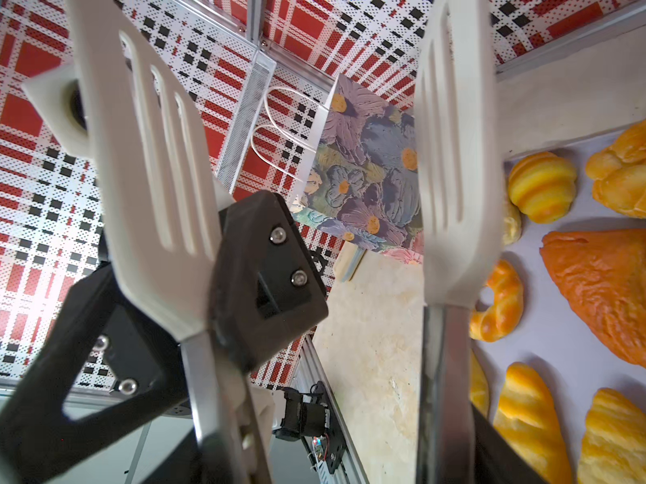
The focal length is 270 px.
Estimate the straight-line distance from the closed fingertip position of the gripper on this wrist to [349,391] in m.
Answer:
0.58

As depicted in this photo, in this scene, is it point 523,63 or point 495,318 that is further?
point 523,63

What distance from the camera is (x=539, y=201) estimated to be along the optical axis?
0.998 feet

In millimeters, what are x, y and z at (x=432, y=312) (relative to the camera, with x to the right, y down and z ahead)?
(26, 16, 64)

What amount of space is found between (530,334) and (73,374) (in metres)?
0.39

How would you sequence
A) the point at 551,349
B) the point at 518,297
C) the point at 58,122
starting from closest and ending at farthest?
the point at 58,122, the point at 551,349, the point at 518,297

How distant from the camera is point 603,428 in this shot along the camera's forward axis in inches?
8.11

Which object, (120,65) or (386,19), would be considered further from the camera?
(386,19)

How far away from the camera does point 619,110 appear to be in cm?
28.4

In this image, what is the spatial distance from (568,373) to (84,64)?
1.284ft

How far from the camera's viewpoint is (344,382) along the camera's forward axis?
2.106ft

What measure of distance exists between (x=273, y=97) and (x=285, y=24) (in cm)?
18.6

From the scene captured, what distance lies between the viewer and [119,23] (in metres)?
0.07

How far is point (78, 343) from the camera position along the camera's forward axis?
8.9 cm

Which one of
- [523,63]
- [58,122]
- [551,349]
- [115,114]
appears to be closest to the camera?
[115,114]

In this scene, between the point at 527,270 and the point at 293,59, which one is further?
the point at 293,59

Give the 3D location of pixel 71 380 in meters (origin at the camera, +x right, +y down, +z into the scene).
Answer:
(-0.072, 0.037, 0.082)

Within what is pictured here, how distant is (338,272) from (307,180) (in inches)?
16.00

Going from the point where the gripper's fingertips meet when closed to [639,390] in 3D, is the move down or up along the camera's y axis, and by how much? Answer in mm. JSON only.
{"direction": "down", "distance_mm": 68}

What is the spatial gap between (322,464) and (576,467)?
1.706 ft

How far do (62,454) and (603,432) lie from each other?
0.33 meters

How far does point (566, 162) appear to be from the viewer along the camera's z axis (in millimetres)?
294

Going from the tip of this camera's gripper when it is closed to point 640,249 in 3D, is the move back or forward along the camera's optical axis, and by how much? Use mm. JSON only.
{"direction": "forward", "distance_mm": 115}

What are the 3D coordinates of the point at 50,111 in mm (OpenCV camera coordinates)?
(-103, -47, 108)

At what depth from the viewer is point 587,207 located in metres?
0.28

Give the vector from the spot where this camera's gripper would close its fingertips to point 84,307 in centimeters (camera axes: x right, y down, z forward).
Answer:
(-8.5, -2.8, 0.2)

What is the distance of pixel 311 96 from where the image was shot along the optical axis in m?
0.82
